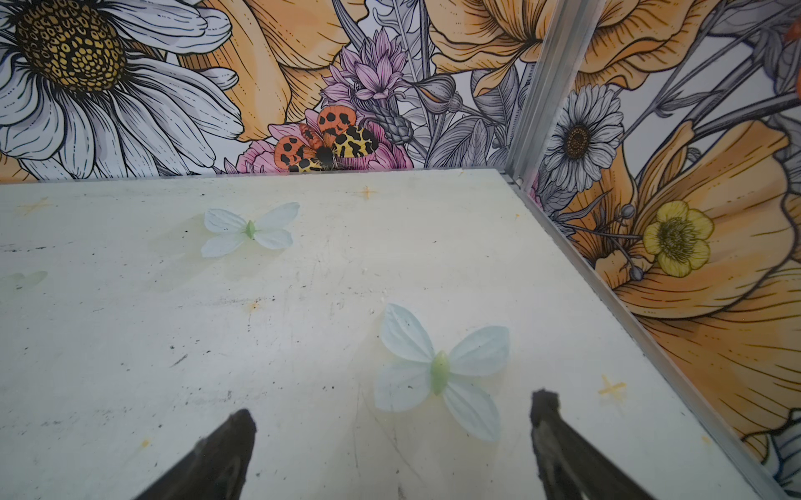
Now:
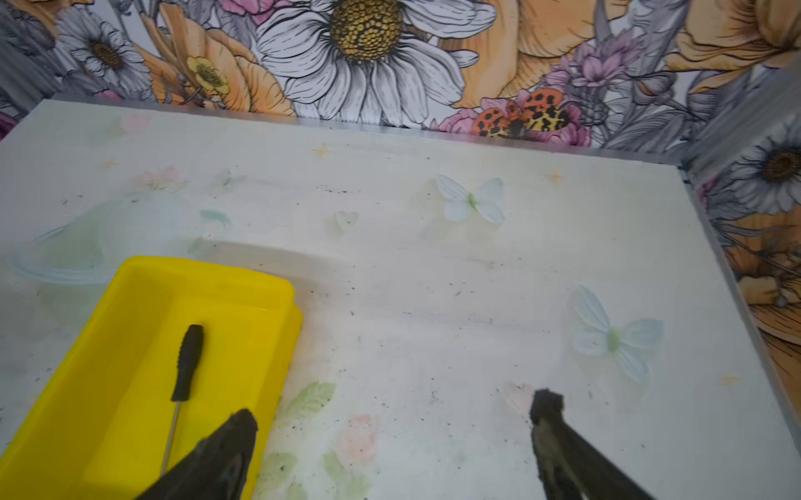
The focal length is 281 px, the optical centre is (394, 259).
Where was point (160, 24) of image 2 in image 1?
out of view
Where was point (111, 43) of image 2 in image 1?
out of view
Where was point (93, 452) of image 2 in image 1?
out of view
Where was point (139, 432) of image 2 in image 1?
out of view
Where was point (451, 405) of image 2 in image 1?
out of view
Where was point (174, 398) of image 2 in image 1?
out of view
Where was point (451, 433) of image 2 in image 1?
out of view
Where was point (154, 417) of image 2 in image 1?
out of view
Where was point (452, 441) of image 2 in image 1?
out of view
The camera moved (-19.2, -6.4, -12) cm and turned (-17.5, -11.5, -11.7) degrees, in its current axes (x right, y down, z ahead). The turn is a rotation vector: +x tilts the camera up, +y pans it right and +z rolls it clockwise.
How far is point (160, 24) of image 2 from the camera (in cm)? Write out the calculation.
Match in image 1: out of view, so can't triangulate
Depth by eye ≈ 43.9 cm
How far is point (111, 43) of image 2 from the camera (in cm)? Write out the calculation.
Match in image 1: out of view, so can't triangulate
Depth by eye ≈ 47.6 cm
